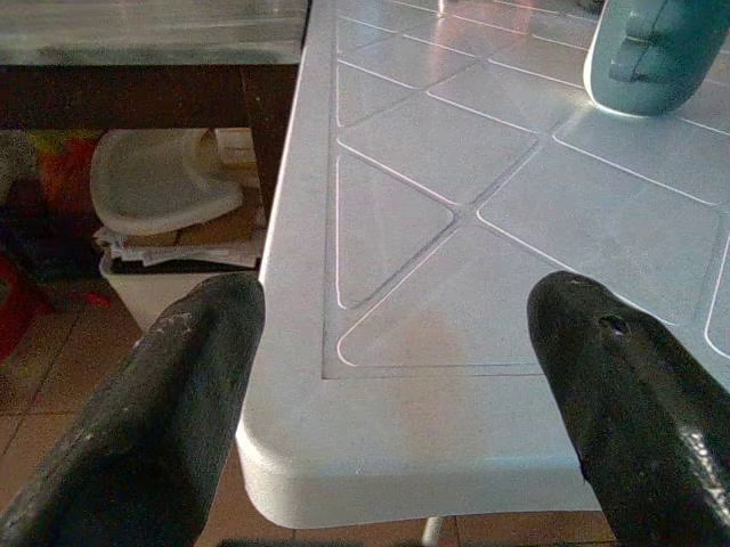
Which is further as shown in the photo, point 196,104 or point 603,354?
point 196,104

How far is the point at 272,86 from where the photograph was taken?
45.2cm

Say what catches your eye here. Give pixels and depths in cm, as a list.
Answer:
- pale plastic tub [161, 184]: 97.1 cm

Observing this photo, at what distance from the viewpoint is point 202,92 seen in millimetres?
455

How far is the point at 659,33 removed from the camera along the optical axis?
270 mm

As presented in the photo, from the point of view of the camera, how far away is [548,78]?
37.3 centimetres

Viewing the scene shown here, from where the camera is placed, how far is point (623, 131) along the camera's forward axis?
0.303 meters

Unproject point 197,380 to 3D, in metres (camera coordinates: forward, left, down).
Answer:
(0.068, 0.025, 0.015)

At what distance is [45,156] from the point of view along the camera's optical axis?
0.968m

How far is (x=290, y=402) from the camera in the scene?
146mm

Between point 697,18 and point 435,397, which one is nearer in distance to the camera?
point 435,397

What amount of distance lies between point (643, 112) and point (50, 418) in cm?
108.1

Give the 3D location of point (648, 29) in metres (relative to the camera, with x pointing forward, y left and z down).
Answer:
(0.271, -0.166, -0.147)

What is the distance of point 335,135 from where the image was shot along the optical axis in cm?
28.7

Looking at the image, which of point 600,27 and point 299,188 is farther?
point 600,27

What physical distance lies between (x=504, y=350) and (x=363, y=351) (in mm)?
50

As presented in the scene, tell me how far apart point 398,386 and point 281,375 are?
0.128 ft

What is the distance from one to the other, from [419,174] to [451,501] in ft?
0.560
